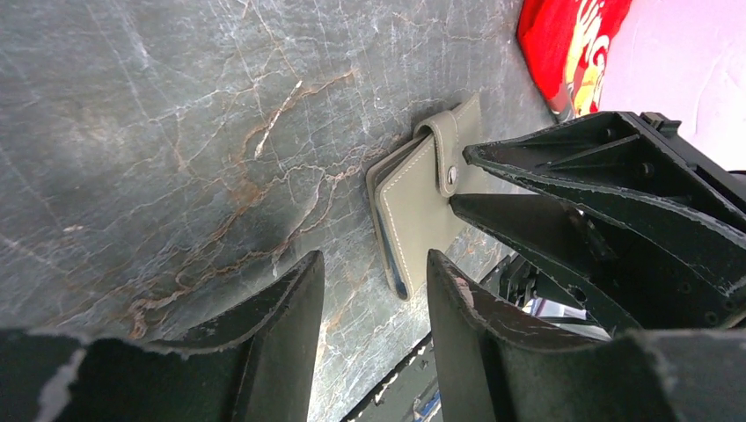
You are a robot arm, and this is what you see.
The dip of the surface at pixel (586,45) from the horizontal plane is 8 deg.
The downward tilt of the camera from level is 36 deg.
